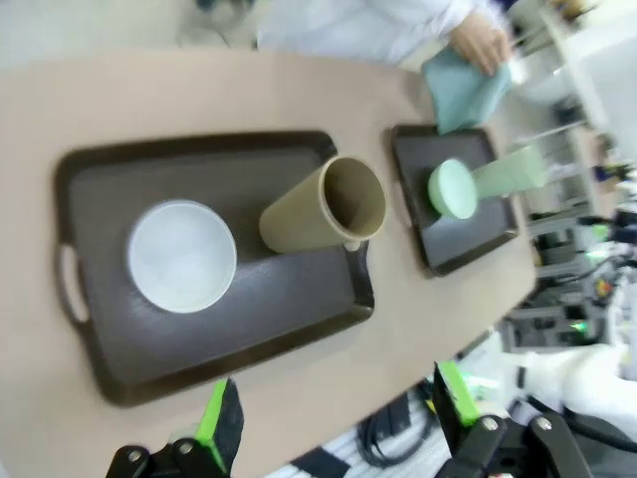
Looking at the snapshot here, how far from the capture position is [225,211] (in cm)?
47.1

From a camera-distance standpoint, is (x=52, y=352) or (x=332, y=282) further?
(x=332, y=282)

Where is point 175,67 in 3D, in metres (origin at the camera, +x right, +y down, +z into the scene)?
(-0.202, -0.245, 0.453)

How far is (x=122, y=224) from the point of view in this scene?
0.380 meters

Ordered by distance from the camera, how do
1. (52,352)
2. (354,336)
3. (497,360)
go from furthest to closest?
(497,360) → (354,336) → (52,352)

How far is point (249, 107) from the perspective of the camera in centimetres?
52.7

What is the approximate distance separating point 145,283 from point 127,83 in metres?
0.263

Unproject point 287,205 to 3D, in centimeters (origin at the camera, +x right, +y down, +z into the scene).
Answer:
(-3.5, -3.8, 41.0)

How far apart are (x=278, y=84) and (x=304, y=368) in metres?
0.456

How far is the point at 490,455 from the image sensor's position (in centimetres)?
7.5

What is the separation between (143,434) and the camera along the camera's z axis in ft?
1.156

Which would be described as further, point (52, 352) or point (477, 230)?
point (477, 230)

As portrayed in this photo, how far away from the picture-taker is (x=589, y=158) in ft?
5.086

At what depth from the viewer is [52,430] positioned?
0.284m

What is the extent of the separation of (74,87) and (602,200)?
2165 millimetres

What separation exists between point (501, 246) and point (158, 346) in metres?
0.816

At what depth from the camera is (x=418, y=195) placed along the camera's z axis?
2.246 ft

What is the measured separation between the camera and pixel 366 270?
1.914 ft

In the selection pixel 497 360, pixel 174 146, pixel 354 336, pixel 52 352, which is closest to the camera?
pixel 52 352

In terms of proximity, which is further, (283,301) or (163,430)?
(283,301)

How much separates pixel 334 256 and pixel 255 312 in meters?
0.167

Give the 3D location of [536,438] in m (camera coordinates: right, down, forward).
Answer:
(0.060, 0.054, 0.076)

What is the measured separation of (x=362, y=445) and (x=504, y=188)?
0.644 meters
